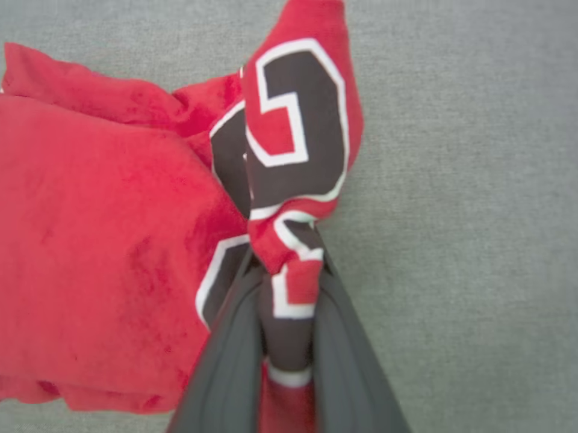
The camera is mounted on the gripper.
Q1. Estimate depth: the garment @ (x=68, y=240). Reply in plain English.
A1. Close to 4.2 inches.

Q2. the spot at (x=29, y=295) or the spot at (x=395, y=195) nearer to camera
Reply in plain English.
A2. Closer: the spot at (x=29, y=295)

Q3. Checking: how far is the spot at (x=153, y=26) from my camera right now? Reply in plain English.
A3. About 6.9 inches from the camera.

Q4. Length of the straight line joining the garment @ (x=68, y=240) and the spot at (x=395, y=195)? Reply in plain English.
A4. 5.7 inches

Q5. Is the spot at (x=25, y=306) further away from the camera than the spot at (x=441, y=32)?
A5. no

Q6. Tell me how far into the scene the spot at (x=117, y=385) sits, measured from the camera. Reply in plain English.
A6. 4.2 inches or so.

Q7. What distance separates the spot at (x=188, y=74) from the camera? Reply in plain English.
A7. The camera is 6.5 inches from the spot at (x=188, y=74).

